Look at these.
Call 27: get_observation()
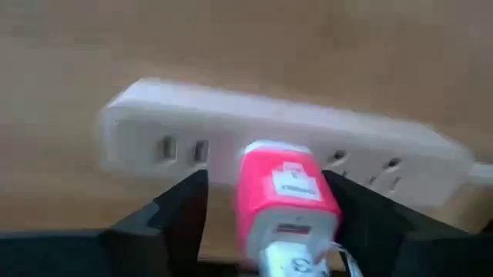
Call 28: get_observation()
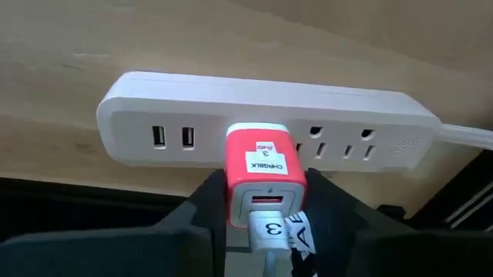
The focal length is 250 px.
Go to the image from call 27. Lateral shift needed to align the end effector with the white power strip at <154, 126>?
Left by 47 millimeters
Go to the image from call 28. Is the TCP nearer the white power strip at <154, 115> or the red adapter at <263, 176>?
The red adapter
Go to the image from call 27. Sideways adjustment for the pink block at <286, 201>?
Right by 1 millimeter
